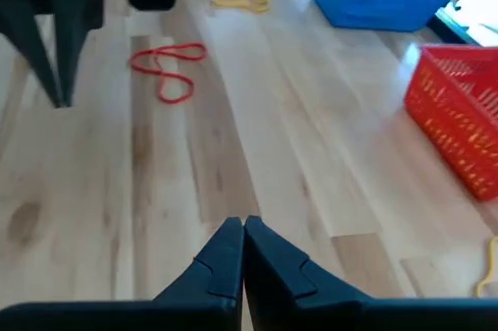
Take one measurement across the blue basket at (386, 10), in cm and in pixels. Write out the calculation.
Physical span ≈ 14.0 cm
Edge pixels: (322, 11), (436, 11)
Apparent span = 436 - 322 = 114 px
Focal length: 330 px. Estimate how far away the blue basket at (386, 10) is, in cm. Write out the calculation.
Depth = focal length × physical span / apparent span = 330 × 14.0 / 114 = 40.5 cm
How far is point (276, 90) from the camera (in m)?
0.324
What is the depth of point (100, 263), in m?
0.195
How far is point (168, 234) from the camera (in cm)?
21.2
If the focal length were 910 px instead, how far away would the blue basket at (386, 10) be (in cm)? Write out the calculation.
Depth = focal length × physical span / apparent span = 910 × 14.0 / 114 = 111.8 cm
